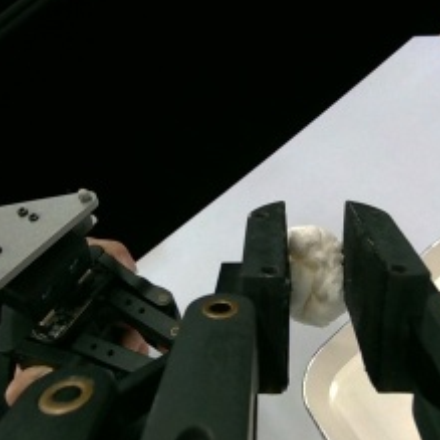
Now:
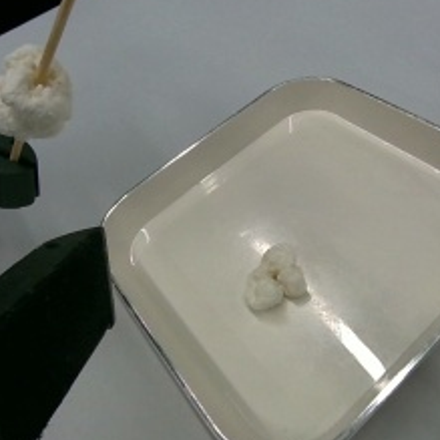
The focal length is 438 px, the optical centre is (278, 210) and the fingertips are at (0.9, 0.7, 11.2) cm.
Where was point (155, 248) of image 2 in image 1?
[346, 391]
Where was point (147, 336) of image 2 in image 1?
out of view
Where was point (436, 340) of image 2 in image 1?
out of view
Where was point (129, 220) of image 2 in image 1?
[325, 369]
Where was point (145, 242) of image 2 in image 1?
[337, 387]
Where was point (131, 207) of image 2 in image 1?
[326, 360]
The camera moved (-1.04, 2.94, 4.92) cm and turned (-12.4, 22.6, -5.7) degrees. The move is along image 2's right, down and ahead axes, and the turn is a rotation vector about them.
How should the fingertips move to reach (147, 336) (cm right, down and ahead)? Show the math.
In image 1: out of view, so can't triangulate
Depth ≈ 16.5 cm
Right of the camera = (x − centre x) × depth / focal length = (147 − 278) × 16.5 / 438 = -4.9 cm
Down from the camera = (y − centre y) × depth / focal length = (336 − 210) × 16.5 / 438 = 4.7 cm
From the fingertips = (right, down, depth) − fingertips = (-4.9, 4.7, 16.5) − (0.9, 0.7, 11.2) = (-5.8, 4.0, 5.3) cm
Between the fingers? no
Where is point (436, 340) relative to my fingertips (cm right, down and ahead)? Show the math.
In image 1: out of view, so can't triangulate
Depth ≈ 13.8 cm
Right of the camera = (x − centre x) × depth / focal length = (436 − 278) × 13.8 / 438 = 5.0 cm
Down from the camera = (y − centre y) × depth / focal length = (340 − 210) × 13.8 / 438 = 4.1 cm
From the fingertips = (right, down, depth) − fingertips = (5.0, 4.1, 13.8) − (0.9, 0.7, 11.2) = (4.1, 3.4, 2.6) cm
Between the fingers? no
